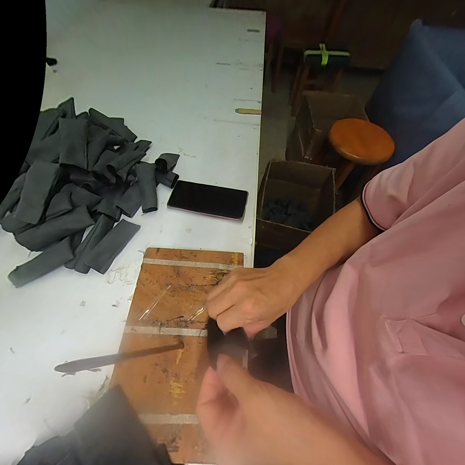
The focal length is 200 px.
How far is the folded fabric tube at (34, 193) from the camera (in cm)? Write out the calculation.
Endpoints: (47, 162), (24, 222)
Real size ≈ 10.3 cm
Size in the image = √((47 - 24)² + (222 - 162)²) = 64 px
Distance = focal length · real size / size in the image = 200 · 10.3 / 64 = 32.2 cm
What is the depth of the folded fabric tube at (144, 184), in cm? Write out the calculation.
Endpoints: (144, 161), (148, 213)
Real size ≈ 10.6 cm
Size in the image = √((148 - 144)² + (213 - 161)²) = 52 px
Distance = focal length · real size / size in the image = 200 · 10.6 / 52 = 40.8 cm
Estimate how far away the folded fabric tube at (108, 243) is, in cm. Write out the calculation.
Endpoints: (129, 222), (92, 269)
Real size ≈ 10.8 cm
Size in the image = √((129 - 92)² + (269 - 222)²) = 60 px
Distance = focal length · real size / size in the image = 200 · 10.8 / 60 = 36.0 cm
